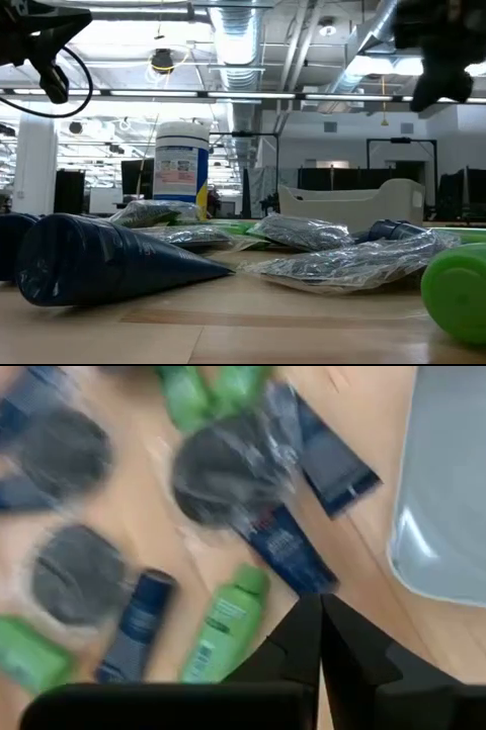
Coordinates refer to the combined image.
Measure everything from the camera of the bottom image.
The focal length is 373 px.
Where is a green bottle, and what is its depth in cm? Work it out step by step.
Position in the image: (223, 622)
Opposite edges: (204, 617), (253, 638)
Apparent span = √((253 - 204)² + (638 - 617)²) = 53 px
True span ≈ 3.6 cm
Distance = focal length × true span / apparent span = 373 × 3.6 / 53 = 25.3 cm
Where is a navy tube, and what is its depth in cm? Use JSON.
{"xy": [285, 550], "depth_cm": 25.6}
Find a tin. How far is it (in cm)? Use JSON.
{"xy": [218, 473], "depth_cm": 28.1}
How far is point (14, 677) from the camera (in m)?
0.29
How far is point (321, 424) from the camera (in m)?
0.27
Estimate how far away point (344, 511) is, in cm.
27.5
